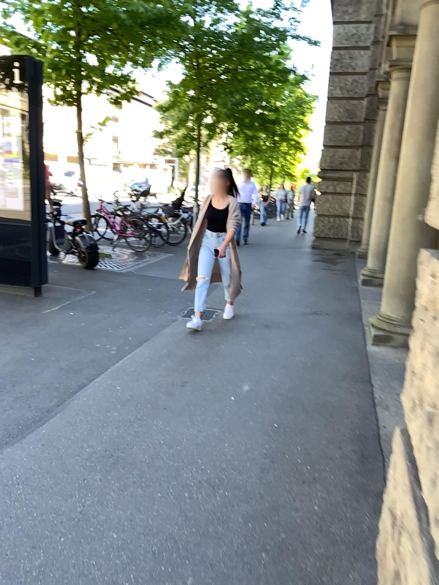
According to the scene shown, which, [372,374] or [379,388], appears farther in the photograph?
[372,374]

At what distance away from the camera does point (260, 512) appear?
214 cm

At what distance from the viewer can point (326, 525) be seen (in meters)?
2.07

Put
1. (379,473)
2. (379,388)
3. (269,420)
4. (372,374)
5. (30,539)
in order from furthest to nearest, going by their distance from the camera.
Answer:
(372,374) > (379,388) > (269,420) > (379,473) > (30,539)

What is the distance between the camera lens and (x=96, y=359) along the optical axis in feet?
12.6

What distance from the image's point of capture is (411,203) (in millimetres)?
4285

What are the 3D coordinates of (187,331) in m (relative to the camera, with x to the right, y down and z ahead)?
(-0.32, 0.40, 4.81)

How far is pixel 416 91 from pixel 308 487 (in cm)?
350

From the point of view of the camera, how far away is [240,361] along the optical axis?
4.03 meters

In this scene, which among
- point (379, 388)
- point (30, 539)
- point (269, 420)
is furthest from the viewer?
point (379, 388)

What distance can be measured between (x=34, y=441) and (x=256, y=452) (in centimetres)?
118

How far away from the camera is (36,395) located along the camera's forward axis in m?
3.14

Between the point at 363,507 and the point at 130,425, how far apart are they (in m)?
1.35

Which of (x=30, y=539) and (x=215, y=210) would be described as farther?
(x=215, y=210)

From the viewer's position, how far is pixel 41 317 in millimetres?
4812

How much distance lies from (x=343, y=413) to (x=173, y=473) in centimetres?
123

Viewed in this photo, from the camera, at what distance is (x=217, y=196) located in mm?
4770

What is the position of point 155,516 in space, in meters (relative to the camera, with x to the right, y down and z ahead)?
(-0.27, 0.95, 2.07)

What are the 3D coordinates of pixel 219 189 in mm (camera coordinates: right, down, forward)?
(-9, -982, 4758)

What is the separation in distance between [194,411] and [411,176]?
111 inches

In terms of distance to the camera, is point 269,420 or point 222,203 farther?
point 222,203

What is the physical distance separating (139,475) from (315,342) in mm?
2557

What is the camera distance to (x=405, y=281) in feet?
15.4
